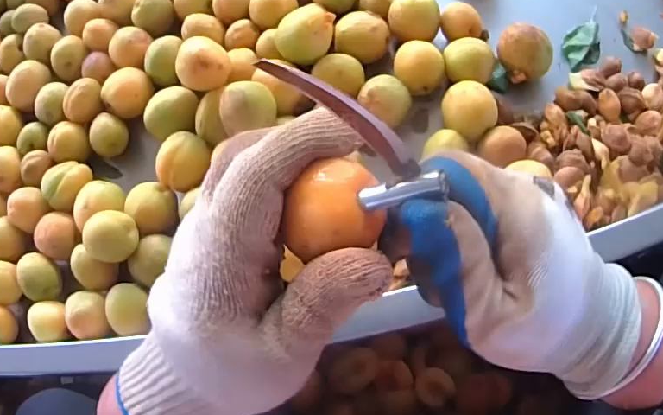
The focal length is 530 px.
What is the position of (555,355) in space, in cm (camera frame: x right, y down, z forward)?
(9.4, 6.5, 20.4)

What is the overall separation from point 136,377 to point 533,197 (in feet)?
0.624

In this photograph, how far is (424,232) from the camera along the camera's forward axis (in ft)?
0.604

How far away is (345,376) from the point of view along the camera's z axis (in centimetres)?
56.1

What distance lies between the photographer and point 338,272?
189mm

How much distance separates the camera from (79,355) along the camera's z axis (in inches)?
14.58

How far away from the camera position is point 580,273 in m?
0.200

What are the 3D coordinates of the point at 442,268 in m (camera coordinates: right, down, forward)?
(0.041, 0.023, 0.191)

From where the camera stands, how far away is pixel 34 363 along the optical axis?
37.4 cm

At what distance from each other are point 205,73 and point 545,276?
12.45 inches

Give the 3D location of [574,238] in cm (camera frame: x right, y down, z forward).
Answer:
(9.9, 1.6, 20.1)

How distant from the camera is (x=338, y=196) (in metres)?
0.198

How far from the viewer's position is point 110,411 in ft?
0.769

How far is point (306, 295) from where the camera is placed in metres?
0.197
